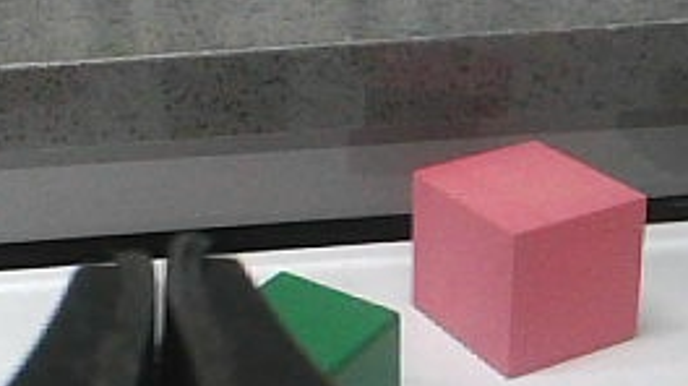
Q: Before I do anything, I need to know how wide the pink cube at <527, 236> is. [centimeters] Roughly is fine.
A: 8 centimeters.
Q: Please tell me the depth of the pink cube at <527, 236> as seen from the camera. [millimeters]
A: 448 millimeters.
